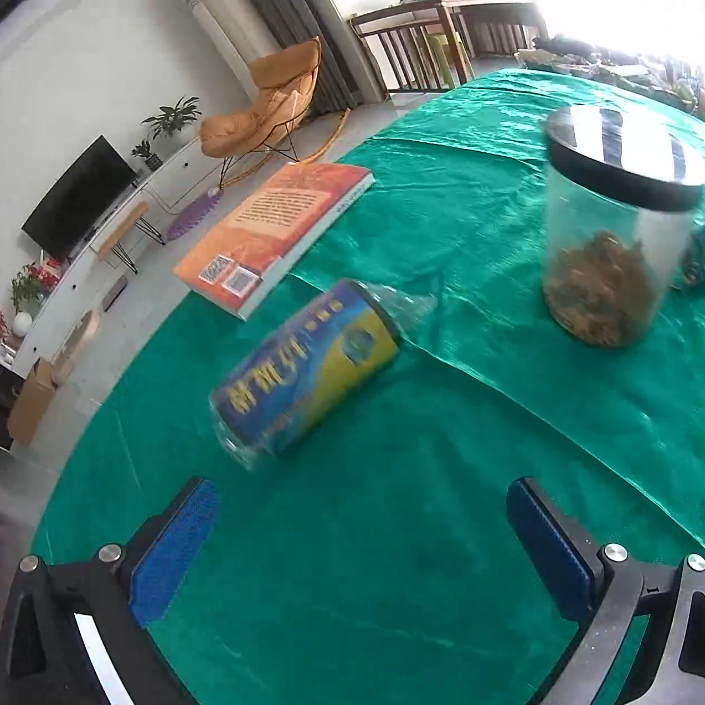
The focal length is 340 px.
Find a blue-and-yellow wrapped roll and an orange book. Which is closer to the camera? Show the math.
Blue-and-yellow wrapped roll: pixel (307, 377), depth ≈ 17.7 cm
Orange book: pixel (279, 233), depth ≈ 30.2 cm
Compare the depths: 17.7 < 30.2
Closer: blue-and-yellow wrapped roll
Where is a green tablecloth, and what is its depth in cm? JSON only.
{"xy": [412, 554], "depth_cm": 16.2}
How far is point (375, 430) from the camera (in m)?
0.202
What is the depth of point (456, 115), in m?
0.359
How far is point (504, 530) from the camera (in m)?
0.151
